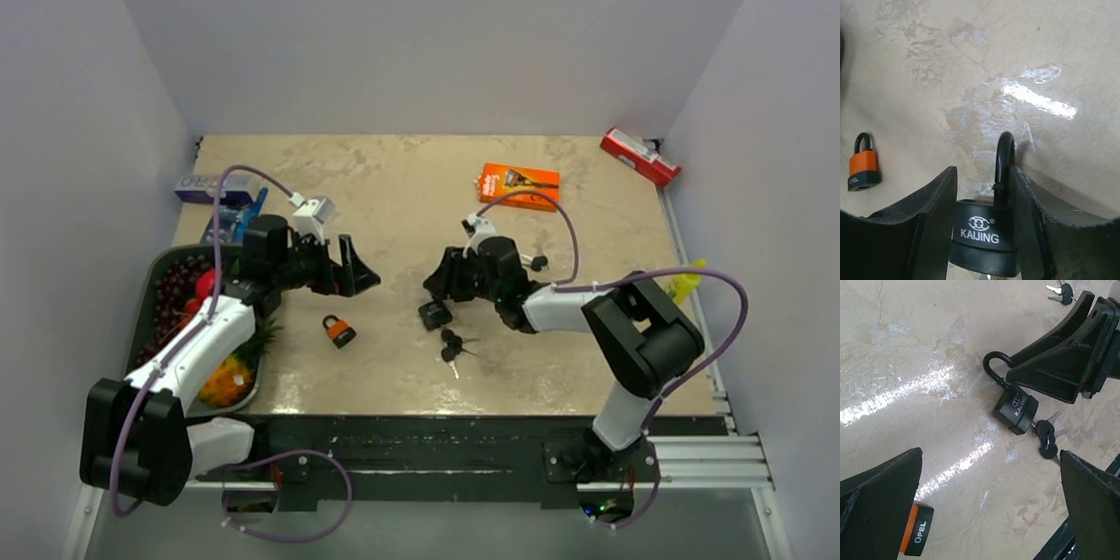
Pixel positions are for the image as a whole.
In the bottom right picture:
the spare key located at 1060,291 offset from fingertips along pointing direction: 37.1 centimeters
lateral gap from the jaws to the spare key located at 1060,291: right 11.4 centimeters
